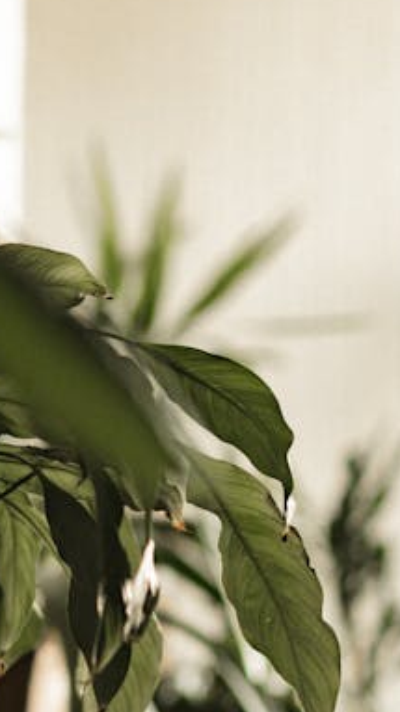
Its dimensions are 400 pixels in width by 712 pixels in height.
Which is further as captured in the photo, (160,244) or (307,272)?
(307,272)

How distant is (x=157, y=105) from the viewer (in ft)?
13.9

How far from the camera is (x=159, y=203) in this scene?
4.21m

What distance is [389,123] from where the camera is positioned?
13.8 feet

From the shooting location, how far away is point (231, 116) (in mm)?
4239

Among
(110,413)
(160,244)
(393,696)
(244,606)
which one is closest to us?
(110,413)

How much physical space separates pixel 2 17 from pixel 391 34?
2.62ft

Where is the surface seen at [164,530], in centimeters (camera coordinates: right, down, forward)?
(-6, 28, 334)

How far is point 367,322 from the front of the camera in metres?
4.16

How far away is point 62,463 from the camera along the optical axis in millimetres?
1146

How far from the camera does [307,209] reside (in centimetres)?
420

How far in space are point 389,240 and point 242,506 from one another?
10.1ft

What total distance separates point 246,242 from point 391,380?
412mm

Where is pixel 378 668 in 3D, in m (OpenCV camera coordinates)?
(0.34, 0.59, 3.93)

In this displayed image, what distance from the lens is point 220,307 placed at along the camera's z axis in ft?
13.7

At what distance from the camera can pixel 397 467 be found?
3.98 m

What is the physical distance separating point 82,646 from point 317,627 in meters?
0.14

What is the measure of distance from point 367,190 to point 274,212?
20cm

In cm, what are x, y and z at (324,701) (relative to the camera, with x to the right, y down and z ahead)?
(7, 19, 112)

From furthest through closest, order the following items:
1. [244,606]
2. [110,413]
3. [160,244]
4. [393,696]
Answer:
[393,696]
[160,244]
[244,606]
[110,413]

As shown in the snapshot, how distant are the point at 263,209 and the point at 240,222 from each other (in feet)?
0.18

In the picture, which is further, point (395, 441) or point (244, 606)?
point (395, 441)

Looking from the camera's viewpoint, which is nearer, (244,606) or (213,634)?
(244,606)
